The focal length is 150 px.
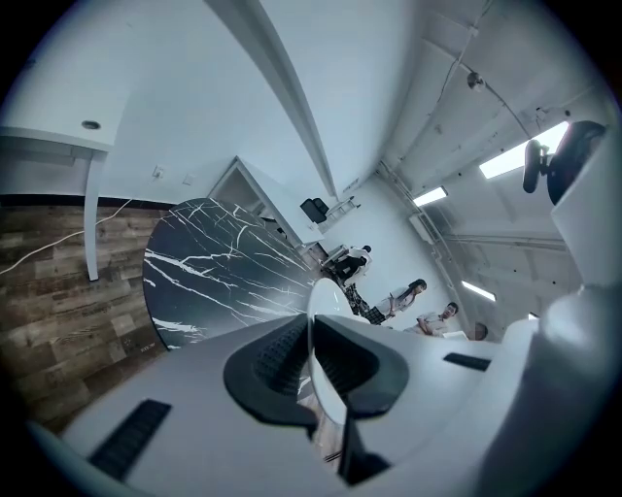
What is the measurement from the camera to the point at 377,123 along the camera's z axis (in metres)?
1.729

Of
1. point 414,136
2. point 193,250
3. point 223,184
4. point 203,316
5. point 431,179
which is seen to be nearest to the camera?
point 203,316

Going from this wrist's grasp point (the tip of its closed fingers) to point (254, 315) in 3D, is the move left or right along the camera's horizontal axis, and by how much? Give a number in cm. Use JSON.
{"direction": "left", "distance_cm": 15.7}

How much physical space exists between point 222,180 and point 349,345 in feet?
5.143

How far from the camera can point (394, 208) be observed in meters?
4.092

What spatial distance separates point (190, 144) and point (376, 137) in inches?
105.68

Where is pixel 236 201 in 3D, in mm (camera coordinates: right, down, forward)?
(-882, -510, 1603)

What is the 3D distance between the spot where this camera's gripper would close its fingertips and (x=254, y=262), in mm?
444

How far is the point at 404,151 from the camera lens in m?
2.401

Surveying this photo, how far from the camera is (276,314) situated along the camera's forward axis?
42.3cm

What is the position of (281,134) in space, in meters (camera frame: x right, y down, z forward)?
(-0.279, -1.052, 1.193)

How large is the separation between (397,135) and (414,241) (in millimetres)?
3068

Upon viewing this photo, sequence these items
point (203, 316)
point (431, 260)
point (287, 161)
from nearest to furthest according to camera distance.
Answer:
point (203, 316) → point (287, 161) → point (431, 260)

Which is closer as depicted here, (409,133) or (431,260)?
(409,133)

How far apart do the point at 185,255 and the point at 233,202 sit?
1.517 metres

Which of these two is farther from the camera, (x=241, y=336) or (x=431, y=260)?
(x=431, y=260)

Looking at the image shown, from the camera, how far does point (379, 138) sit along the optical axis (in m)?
2.200

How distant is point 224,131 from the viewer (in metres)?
0.821

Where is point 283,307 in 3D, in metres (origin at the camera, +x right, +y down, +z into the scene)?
(-0.092, 0.216, 0.468)

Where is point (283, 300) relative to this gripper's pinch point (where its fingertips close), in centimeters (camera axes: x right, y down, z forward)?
(-10.5, 14.9, 38.6)

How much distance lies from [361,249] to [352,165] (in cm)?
171.2

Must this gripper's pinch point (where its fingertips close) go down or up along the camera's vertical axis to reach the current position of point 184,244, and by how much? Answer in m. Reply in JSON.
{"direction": "up", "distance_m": 0.053}

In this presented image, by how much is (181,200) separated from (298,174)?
1528mm

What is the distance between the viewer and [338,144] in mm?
1726

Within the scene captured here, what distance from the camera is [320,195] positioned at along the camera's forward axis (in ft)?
10.797

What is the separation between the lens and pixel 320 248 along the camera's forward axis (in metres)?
4.651

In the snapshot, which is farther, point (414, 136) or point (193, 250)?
point (414, 136)
